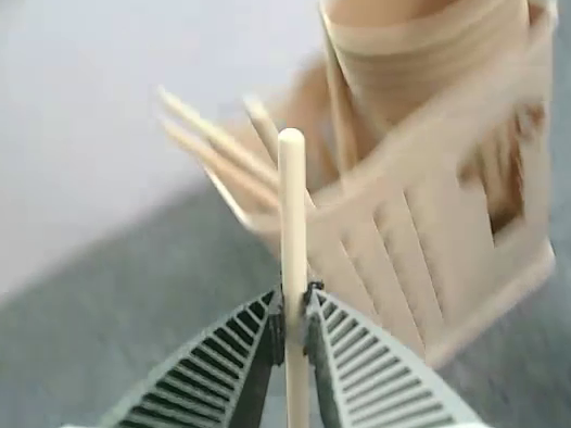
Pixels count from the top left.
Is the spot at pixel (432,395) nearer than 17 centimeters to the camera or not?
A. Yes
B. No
A. Yes
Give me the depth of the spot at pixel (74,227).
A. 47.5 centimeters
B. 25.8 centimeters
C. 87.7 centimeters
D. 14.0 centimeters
A. 47.5 centimeters
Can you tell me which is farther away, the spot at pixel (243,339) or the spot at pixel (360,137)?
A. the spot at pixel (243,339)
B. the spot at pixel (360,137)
B. the spot at pixel (360,137)
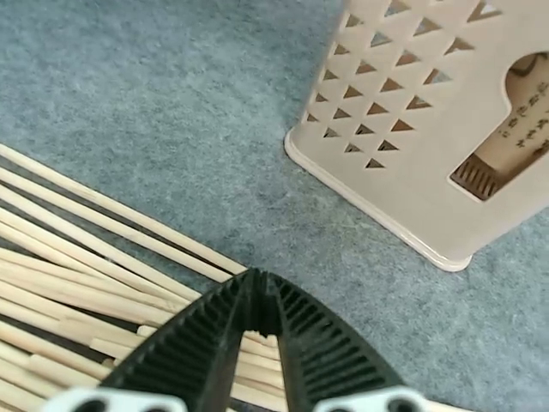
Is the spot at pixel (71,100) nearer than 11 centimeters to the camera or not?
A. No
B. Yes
A. No
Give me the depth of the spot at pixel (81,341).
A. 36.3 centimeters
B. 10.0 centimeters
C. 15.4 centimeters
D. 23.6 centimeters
C. 15.4 centimeters
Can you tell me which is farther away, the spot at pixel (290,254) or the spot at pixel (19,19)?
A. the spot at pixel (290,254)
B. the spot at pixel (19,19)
B. the spot at pixel (19,19)
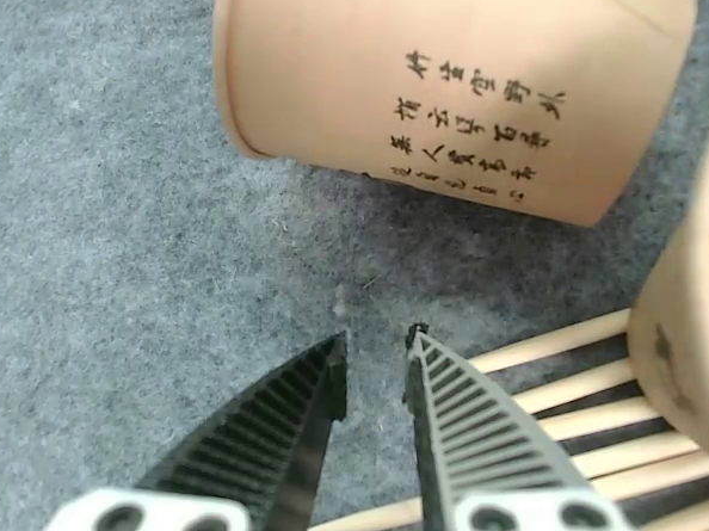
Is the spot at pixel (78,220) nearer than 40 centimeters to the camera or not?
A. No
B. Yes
B. Yes
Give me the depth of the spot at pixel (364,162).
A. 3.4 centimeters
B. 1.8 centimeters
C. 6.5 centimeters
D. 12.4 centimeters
D. 12.4 centimeters
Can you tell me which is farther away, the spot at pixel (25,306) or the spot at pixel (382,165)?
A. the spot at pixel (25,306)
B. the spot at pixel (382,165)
A. the spot at pixel (25,306)
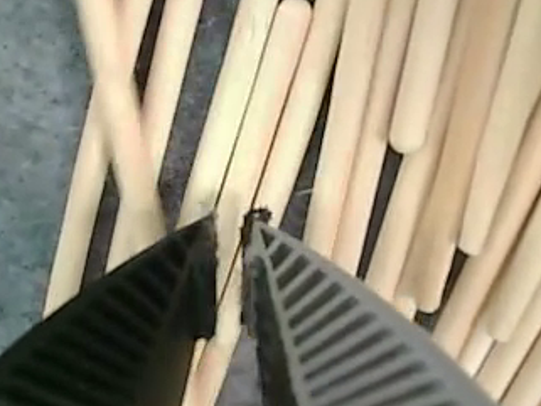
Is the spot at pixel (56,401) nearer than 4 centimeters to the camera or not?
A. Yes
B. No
B. No
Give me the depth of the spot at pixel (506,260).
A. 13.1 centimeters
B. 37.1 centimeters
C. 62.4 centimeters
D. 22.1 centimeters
A. 13.1 centimeters
